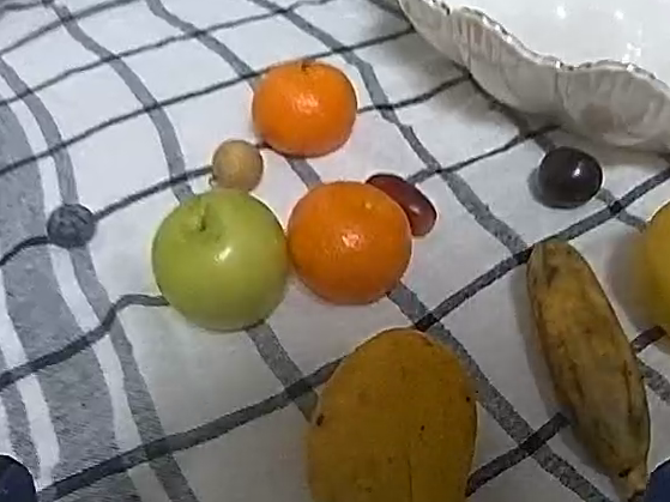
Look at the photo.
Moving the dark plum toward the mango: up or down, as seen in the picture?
Down.
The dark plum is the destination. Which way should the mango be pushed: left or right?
Right.
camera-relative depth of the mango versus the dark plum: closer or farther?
Closer.
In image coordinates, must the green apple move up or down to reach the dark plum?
Up.
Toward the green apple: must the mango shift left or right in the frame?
Left.
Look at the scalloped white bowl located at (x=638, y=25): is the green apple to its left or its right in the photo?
Left.
